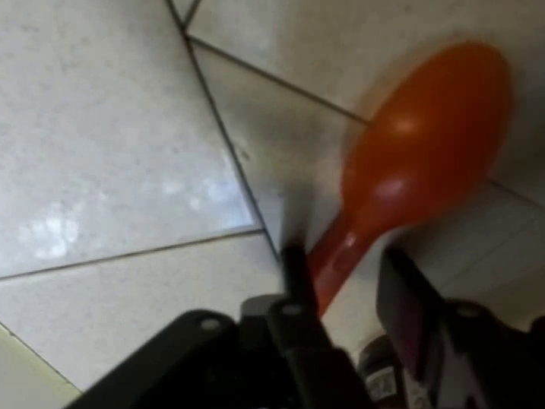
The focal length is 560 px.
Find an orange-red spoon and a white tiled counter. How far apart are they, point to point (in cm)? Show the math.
Orange-red spoon: pixel (425, 141), depth ≈ 12.5 cm
White tiled counter: pixel (68, 126), depth ≈ 13.5 cm
Difference in the image plane ≈ 8.3 cm
Depth difference = 13.5 - 12.5 = 1.0 cm
Distance = √(difference in the image plane² + depth difference²) = √(8.3² + 1.0²) = 8.4 cm
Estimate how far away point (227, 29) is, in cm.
11.5
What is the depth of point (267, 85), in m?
0.125
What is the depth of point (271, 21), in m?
0.114
